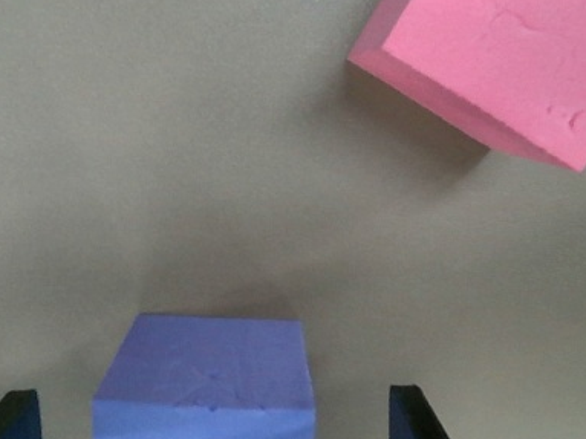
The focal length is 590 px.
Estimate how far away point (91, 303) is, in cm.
21.4
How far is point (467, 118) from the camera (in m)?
0.17
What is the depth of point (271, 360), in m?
0.18
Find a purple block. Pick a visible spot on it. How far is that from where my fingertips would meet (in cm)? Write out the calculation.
Where the fingertips would meet: at (215, 398), depth ≈ 16.4 cm
Purple block: at (205, 409), depth ≈ 15.6 cm
Ahead = object depth − fingertip depth = 15.6 − 16.4 = -0.8 cm
Right of the fingertips ≈ -0.2 cm
Down from the fingertips ≈ 0.0 cm
Straight-line distance = √(ahead² + right² + down²) = √((-0.8)² + (-0.2)² + 0.0²) = 0.8 cm
